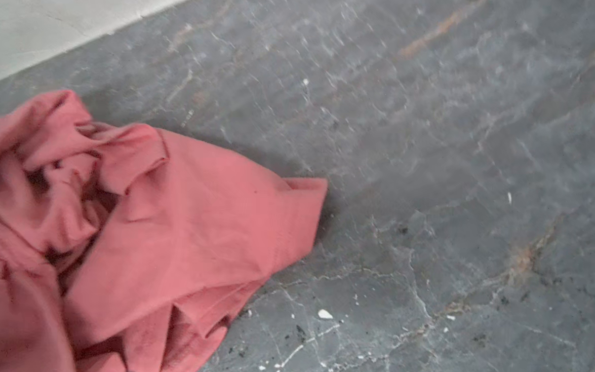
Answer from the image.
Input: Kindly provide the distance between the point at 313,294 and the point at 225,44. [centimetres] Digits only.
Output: 24.3
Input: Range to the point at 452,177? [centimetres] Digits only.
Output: 22.3
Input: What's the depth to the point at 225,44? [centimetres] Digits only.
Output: 34.1
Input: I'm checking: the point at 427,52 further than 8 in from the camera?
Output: Yes
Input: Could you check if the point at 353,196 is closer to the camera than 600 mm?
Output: Yes
